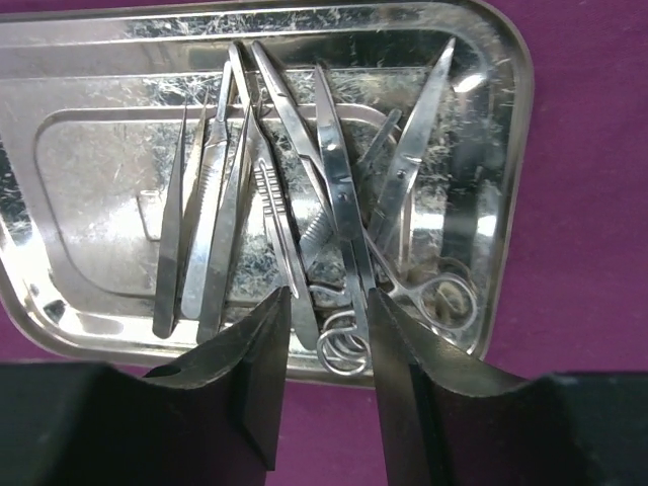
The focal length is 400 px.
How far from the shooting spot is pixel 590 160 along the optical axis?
146 mm

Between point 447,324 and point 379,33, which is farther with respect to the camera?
point 447,324

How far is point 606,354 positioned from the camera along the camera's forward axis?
17.8 cm

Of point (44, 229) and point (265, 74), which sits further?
point (44, 229)

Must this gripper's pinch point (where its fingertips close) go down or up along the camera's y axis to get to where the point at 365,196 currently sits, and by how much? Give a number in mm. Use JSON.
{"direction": "up", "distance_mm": 40}

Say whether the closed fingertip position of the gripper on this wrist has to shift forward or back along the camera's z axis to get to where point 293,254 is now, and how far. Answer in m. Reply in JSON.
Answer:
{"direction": "forward", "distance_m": 0.030}

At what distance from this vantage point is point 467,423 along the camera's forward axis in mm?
49

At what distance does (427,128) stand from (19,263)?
216mm

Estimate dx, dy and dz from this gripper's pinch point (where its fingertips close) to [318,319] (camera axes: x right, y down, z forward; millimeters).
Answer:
(-5, 16, 45)

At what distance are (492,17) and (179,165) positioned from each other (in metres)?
0.132

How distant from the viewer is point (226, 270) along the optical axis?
19.0cm

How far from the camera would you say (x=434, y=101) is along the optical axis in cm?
14.4

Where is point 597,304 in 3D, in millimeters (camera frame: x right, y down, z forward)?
(114, 23, 169)

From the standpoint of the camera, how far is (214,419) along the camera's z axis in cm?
5.3

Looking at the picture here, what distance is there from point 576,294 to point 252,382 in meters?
0.151

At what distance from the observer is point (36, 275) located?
0.690 ft

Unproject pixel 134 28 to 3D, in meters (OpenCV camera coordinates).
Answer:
(-0.075, -0.083, 0.148)

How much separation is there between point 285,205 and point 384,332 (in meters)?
0.086

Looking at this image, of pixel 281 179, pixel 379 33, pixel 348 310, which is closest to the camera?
pixel 379 33

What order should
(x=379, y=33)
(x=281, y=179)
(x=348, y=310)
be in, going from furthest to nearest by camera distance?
(x=348, y=310) > (x=281, y=179) > (x=379, y=33)

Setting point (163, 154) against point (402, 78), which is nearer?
point (402, 78)

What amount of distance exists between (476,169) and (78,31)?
0.533ft

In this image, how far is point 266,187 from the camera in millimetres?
168

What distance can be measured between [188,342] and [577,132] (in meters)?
0.202

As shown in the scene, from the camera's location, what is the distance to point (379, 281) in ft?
0.587

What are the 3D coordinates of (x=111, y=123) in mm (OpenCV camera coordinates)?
(-94, -54, 168)

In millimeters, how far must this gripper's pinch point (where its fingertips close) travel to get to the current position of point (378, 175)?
53
